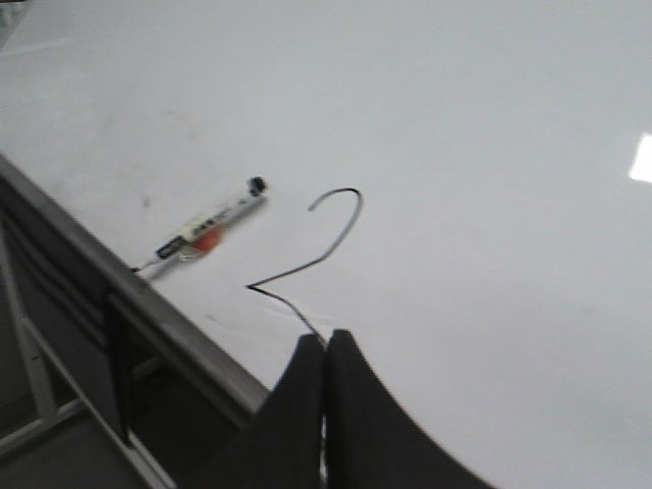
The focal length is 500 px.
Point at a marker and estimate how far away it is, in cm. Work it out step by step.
Pixel: (200, 233)
Endpoints: (193, 218), (213, 247)
Apparent span = √((213 - 193)² + (247 - 218)²) = 35 px
True span ≈ 2.8 cm
Depth = focal length × true span / apparent span = 500 × 2.8 / 35 = 40.0 cm
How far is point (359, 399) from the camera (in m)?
0.082
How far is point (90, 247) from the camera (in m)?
0.488
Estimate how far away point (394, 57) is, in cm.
39.4
